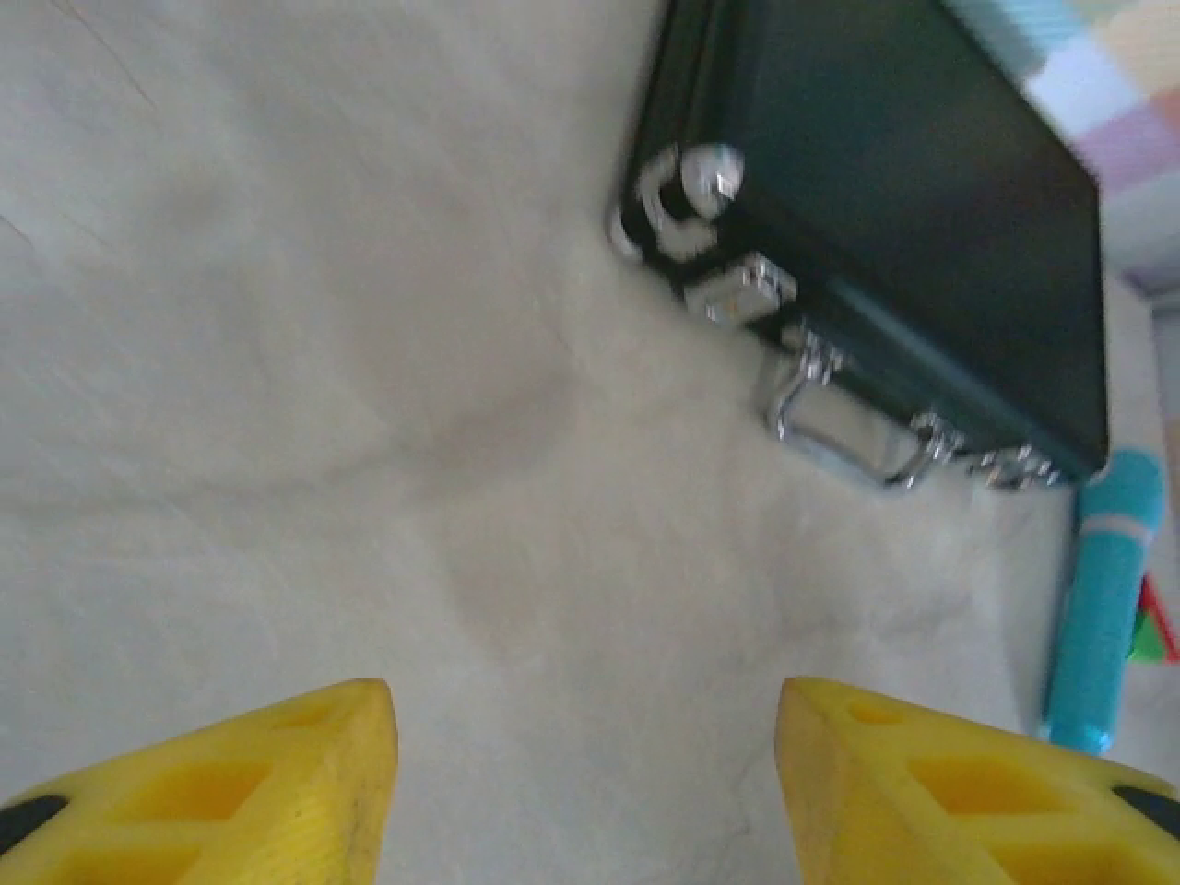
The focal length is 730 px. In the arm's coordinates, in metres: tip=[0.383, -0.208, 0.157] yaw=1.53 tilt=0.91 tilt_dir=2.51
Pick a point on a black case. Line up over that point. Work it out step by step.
Black case: at (801, 120)
Spot straight below the gripper: (293, 676)
Error right in the image ≈ 0.143 m
Error up in the image ≈ 0.196 m
Image right, in the arm's axes = (cos(yaw), sin(yaw)) = (cos(1.53), sin(1.53)) = (0.041, 0.999)
Image up, in the arm's axes = (-sin(yaw), cos(yaw)) = (-0.999, 0.041)
Move = error right * image right + error up * image up = 0.143 * (0.041, 0.999) + 0.196 * (-0.999, 0.041) = (-0.190, 0.151) m
Target = tip + move = (0.383, -0.208) + (-0.190, 0.151) = (0.193, -0.057) m
Distance to move = sqrt((-0.190)^2 + 0.151^2) = 0.243 m
Already lined up (within 0.02 m)? 0.243 >= 0.02, so no
